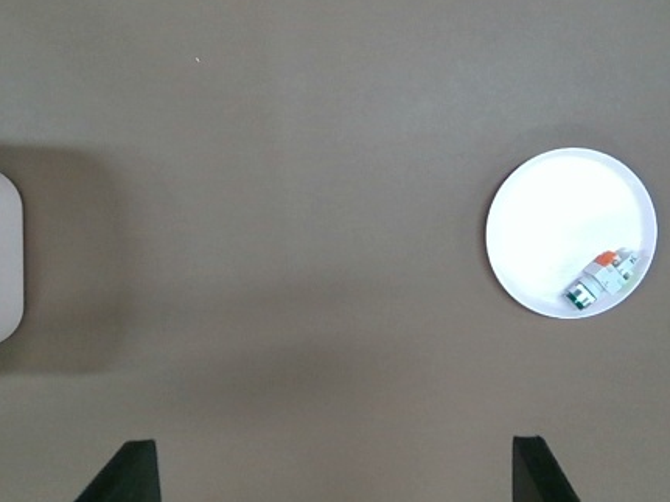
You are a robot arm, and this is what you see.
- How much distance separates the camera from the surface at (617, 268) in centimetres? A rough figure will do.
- 62 centimeters
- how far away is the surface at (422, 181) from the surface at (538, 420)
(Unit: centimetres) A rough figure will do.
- 30 centimeters
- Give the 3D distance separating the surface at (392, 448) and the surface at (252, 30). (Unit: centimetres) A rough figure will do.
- 49 centimeters
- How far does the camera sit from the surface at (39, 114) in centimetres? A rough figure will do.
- 68 centimeters
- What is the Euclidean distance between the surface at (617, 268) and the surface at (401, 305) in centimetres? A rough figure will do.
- 23 centimeters
